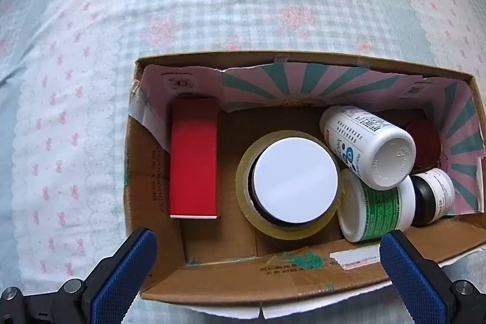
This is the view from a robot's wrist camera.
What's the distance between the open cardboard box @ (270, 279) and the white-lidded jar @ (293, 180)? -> 7.6 cm
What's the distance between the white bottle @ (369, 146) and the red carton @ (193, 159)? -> 13.6 cm
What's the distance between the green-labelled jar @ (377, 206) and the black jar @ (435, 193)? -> 7.7 cm
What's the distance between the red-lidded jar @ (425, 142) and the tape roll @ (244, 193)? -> 18.5 cm
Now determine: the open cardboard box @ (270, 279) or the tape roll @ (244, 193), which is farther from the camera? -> the tape roll
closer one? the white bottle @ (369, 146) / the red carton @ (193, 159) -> the white bottle
